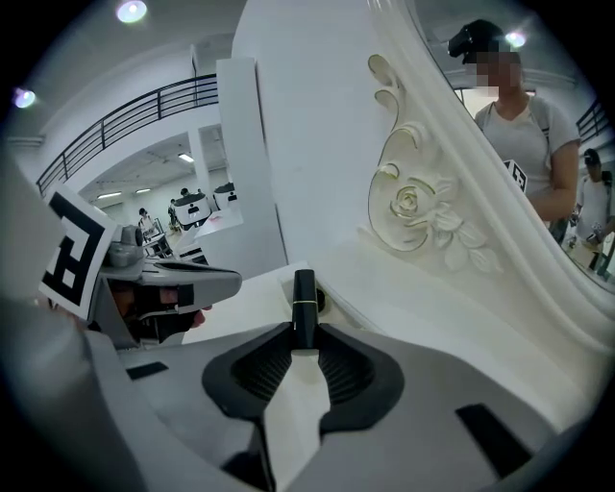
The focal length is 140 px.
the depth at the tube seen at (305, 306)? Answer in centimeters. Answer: Seen from the camera, the tube seen at (305, 306) lies at a depth of 10.3cm.
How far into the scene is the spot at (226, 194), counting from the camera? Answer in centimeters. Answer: Measured from the camera, the spot at (226, 194) is 193.5cm away.
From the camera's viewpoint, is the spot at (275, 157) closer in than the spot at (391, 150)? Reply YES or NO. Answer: NO
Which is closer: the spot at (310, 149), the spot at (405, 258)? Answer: Looking at the spot at (310, 149) and the spot at (405, 258), the camera sits closer to the spot at (405, 258).
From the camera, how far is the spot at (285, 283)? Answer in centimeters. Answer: The depth of the spot at (285, 283) is 23.2cm.
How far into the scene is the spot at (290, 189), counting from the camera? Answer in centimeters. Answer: The spot at (290, 189) sits 65.2cm from the camera.
